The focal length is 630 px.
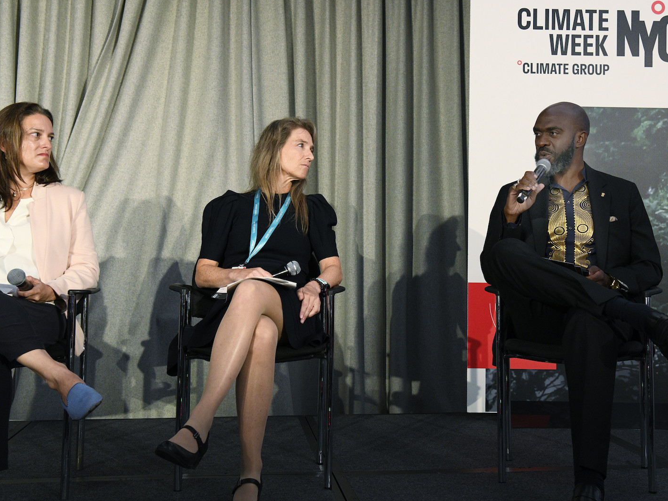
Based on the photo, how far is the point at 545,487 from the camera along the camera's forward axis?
208 cm

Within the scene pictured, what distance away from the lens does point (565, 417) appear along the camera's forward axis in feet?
10.1

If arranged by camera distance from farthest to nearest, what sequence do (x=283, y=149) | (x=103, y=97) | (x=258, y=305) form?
(x=103, y=97) → (x=283, y=149) → (x=258, y=305)

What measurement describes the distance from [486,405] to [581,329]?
1.51 m

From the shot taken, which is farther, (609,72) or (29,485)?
(609,72)

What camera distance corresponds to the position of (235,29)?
3.25 m

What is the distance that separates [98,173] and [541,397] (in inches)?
99.1

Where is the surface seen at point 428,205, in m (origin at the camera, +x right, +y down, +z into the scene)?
(0.50, -0.24, 3.33)

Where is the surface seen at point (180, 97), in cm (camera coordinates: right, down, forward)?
(-79, -78, 321)

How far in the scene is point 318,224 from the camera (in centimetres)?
244

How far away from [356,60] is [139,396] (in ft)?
6.67

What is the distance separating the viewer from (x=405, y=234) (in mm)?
3304

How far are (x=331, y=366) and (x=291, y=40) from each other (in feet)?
6.25

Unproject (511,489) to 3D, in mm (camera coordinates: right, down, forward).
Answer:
(572, 772, 2061)

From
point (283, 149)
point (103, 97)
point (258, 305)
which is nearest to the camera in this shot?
point (258, 305)

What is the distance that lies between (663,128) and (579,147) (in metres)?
0.99

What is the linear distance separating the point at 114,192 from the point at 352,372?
1509mm

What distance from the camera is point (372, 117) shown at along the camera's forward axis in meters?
3.28

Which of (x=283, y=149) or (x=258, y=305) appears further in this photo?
(x=283, y=149)

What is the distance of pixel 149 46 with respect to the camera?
318cm

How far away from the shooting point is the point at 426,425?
9.74ft

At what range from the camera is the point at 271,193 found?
2457 mm

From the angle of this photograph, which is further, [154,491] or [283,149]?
[283,149]
